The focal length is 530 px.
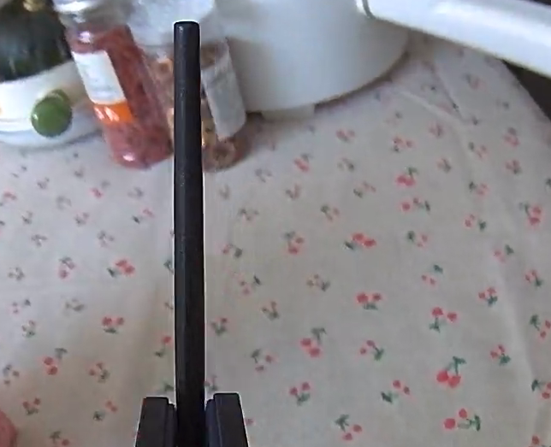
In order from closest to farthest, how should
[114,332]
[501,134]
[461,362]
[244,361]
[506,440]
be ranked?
1. [506,440]
2. [461,362]
3. [244,361]
4. [114,332]
5. [501,134]

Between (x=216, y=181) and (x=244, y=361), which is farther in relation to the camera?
(x=216, y=181)

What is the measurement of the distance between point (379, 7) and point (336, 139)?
0.10 meters

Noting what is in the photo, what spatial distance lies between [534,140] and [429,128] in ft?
0.26

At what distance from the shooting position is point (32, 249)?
432 mm

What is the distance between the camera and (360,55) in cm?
46.9

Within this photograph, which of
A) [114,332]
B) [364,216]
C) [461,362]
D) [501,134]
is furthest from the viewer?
[501,134]

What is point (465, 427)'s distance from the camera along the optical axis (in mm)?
285

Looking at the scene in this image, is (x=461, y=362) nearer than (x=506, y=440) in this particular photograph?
No

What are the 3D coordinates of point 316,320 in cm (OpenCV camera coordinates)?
(2.3, 5.4, 35.1)

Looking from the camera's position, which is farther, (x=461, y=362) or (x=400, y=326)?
(x=400, y=326)

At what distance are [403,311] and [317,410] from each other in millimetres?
76

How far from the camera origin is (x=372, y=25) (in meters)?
0.46

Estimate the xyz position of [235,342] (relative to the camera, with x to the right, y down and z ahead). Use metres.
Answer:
(-0.022, 0.066, 0.349)

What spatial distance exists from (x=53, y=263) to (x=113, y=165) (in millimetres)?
107

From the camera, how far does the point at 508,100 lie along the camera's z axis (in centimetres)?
47.0

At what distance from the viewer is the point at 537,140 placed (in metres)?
0.43

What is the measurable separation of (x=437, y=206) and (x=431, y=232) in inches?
0.94

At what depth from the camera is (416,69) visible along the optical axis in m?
0.52

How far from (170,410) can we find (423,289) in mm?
263

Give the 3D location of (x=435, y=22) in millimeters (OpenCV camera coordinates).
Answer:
(108, -131, 393)

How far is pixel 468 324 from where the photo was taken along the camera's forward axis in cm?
33.0

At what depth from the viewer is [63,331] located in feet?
1.22
